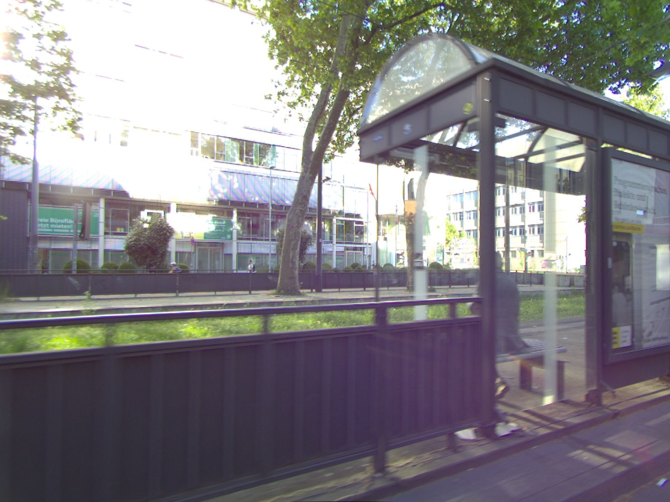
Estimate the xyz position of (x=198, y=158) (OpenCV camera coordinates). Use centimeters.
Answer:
(-1234, -806, 3779)

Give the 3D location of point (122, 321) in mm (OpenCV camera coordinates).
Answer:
(-4896, 1555, 9587)

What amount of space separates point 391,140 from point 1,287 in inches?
564

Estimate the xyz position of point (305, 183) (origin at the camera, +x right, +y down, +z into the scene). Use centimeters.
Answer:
(-107, -241, 1527)

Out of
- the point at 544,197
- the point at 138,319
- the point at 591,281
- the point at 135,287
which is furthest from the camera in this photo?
the point at 135,287

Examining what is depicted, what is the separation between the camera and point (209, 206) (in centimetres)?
3984

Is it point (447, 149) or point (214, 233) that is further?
point (214, 233)

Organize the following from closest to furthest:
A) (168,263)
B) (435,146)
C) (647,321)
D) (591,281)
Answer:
1. (591,281)
2. (647,321)
3. (435,146)
4. (168,263)

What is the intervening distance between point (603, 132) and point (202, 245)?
38912mm

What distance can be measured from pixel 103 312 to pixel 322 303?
604 cm

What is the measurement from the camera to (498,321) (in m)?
3.31

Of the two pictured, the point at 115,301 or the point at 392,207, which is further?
the point at 392,207

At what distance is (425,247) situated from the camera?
11.9ft

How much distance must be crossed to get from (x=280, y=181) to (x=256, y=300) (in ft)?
101

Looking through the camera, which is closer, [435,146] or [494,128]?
[494,128]

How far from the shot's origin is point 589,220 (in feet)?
12.0

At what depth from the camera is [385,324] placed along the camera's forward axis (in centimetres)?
924

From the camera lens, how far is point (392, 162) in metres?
4.76

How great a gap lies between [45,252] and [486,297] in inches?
1882

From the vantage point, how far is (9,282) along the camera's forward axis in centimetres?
1339

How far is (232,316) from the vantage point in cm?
1052

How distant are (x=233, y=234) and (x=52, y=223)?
14.2 metres

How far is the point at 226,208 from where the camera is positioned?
133 feet
